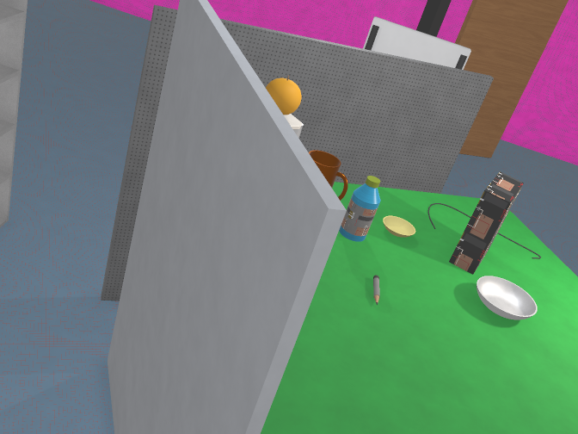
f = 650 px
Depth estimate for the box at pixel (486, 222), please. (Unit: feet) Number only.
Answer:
4.6
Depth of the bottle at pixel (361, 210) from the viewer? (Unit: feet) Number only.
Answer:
4.6
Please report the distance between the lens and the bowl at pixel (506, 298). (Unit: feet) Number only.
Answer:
4.6
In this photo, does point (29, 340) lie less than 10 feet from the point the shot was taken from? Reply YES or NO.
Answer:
YES
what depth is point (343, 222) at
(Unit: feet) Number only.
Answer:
4.7
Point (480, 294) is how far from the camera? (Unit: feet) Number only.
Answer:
4.4
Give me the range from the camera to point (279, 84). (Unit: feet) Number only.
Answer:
4.1
